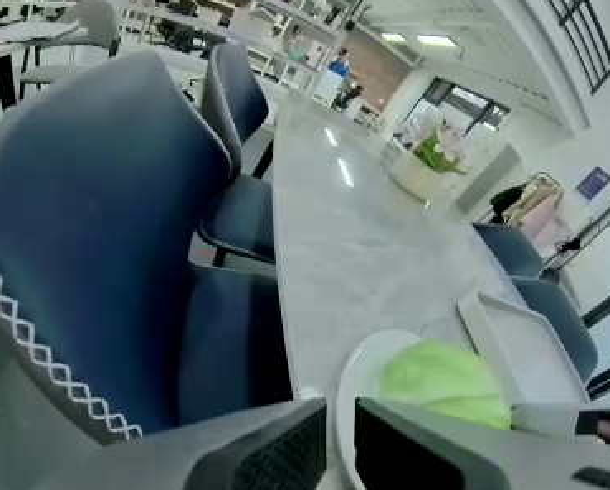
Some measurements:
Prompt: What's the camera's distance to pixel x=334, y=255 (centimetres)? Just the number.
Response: 26.1

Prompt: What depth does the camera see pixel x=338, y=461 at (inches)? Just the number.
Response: 4.5

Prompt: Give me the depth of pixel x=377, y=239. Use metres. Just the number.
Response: 0.331

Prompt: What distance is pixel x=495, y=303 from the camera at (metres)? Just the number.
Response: 0.318

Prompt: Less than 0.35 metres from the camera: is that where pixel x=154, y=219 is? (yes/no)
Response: Yes.

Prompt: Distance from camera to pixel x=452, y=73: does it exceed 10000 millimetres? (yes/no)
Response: No.

